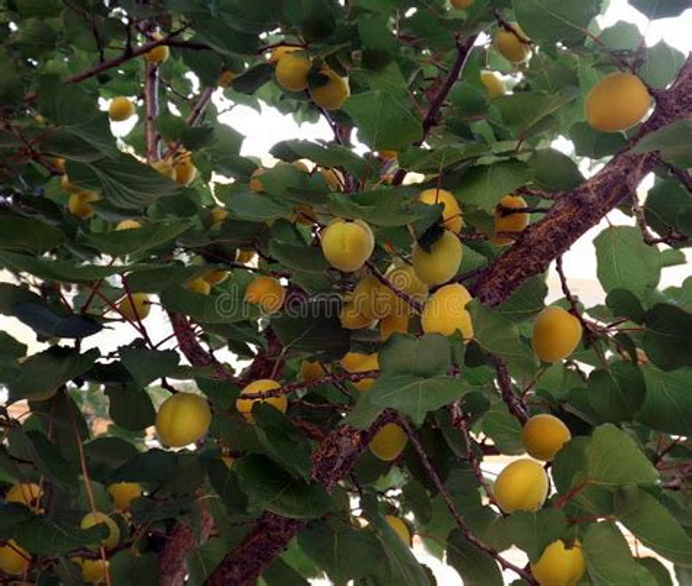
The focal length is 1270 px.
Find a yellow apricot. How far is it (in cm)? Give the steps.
Position in the image: (616, 103)
Opposite edges: (587, 117), (646, 86)
Size in the image = sqrt((646 - 587)**2 + (117 - 86)**2) = 67 px
True size ~ 4.3 cm
Distance from the camera = focal length * true size / size in the image = 1270 * 4.3 / 67 = 81.5 cm
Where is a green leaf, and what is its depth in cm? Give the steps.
Position in the image: (123, 181)
Opposite edges: (66, 170), (178, 192)
Size in the image = sqrt((178 - 66)**2 + (192 - 170)**2) = 114 px
True size ~ 8.3 cm
Distance from the camera = focal length * true size / size in the image = 1270 * 8.3 / 114 = 92.5 cm
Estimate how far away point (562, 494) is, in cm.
82.6
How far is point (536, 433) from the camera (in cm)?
87.2
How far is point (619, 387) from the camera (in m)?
0.880
